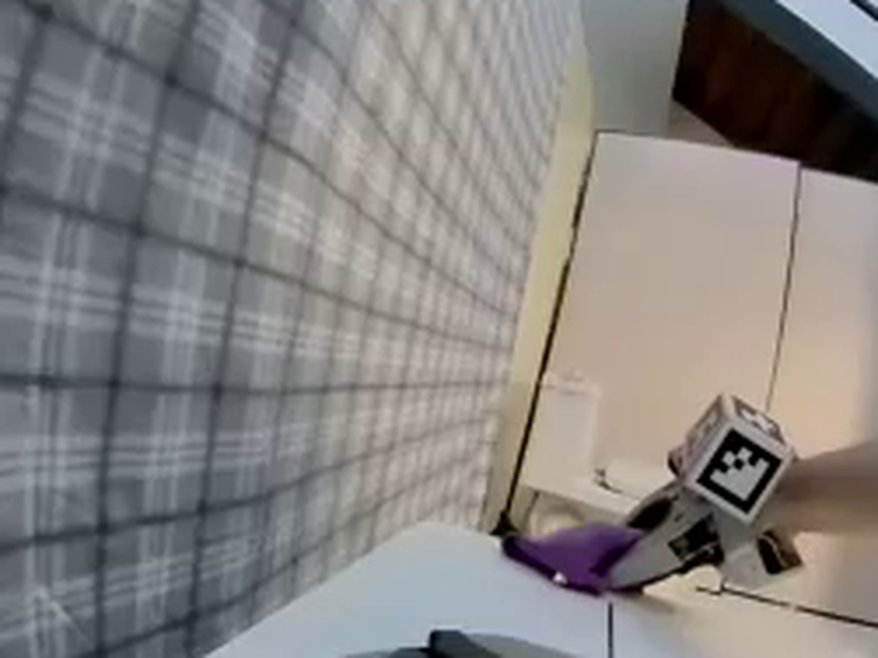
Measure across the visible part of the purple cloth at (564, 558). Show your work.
Real span: about 9.8 cm
Edges: (512, 558), (620, 558)
Span in the image = 620 - 512 = 108 px
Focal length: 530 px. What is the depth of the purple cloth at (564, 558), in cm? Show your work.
Depth = focal length * real span / span in the image = 530 * 9.8 / 108 = 48.1 cm
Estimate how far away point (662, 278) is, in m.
1.982
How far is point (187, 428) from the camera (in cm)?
31.6
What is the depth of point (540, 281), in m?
1.566
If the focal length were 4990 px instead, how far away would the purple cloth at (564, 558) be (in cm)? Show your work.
Depth = focal length * real span / span in the image = 4990 * 9.8 / 108 = 452.8 cm
